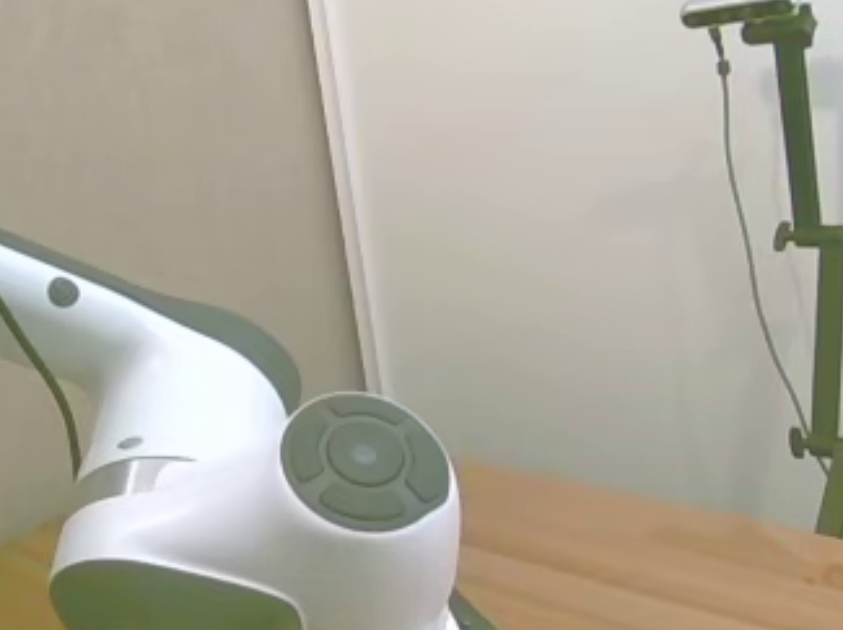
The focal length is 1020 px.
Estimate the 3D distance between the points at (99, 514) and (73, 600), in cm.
3.5
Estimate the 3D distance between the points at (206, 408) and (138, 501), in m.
0.056
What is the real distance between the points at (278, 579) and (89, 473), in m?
0.105
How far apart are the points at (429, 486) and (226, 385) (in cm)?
12.1
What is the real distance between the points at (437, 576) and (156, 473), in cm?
12.7
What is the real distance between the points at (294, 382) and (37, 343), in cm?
12.5
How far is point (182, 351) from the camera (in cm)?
48.4
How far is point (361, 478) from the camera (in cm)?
40.3
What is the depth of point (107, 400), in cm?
48.7
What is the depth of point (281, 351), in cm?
51.6
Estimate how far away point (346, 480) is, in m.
0.400
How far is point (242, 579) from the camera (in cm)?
41.4
